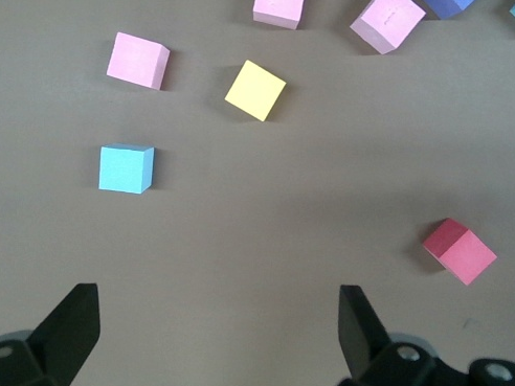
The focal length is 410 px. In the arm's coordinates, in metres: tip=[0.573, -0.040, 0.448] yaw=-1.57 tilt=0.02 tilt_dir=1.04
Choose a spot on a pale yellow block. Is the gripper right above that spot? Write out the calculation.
Pale yellow block: pixel (255, 90)
Where the gripper would land: (242, 172)
Offset right in the picture ~ 0.021 m
Offset up in the picture ~ 0.117 m
Picture right, in the arm's axes = (cos(yaw), sin(yaw)) = (cos(-1.57), sin(-1.57)) = (0.001, -1.000)
Picture up, in the arm's axes = (-sin(yaw), cos(yaw)) = (1.000, 0.001)
Move = offset right * picture right + offset up * picture up = 0.021 * (0.001, -1.000) + 0.117 * (1.000, 0.001) = (0.117, -0.021) m
Goal = tip + move = (0.573, -0.040) + (0.117, -0.021) = (0.690, -0.061) m
Distance to move = sqrt(0.117**2 + (-0.021)**2) = 0.119 m
Lined up (within 0.02 m)? 0.119 >= 0.02, so no
